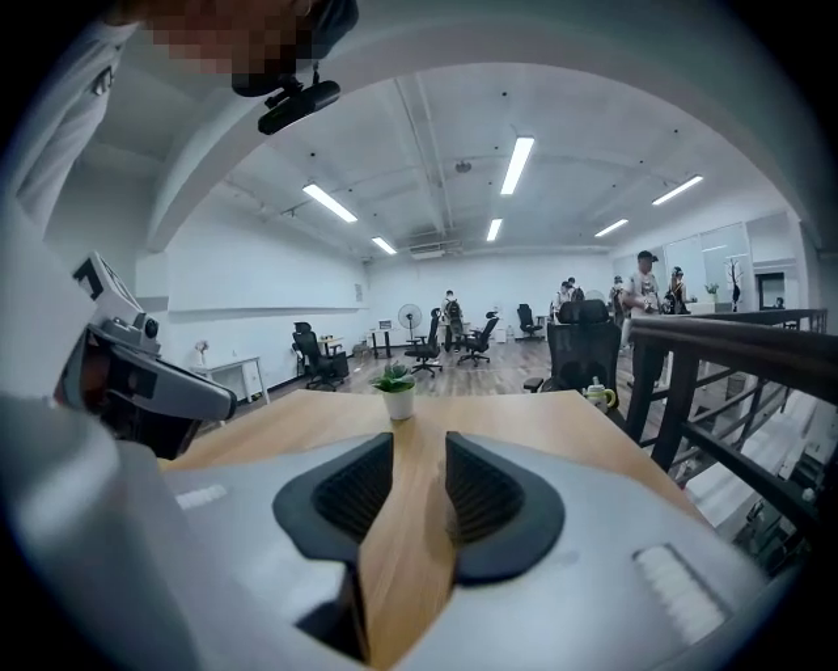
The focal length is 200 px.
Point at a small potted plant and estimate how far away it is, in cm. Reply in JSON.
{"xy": [397, 383], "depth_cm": 52.3}
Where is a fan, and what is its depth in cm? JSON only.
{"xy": [409, 315], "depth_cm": 569.9}
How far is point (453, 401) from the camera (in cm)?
64.2
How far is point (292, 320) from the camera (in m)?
3.471
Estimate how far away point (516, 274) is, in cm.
538.9
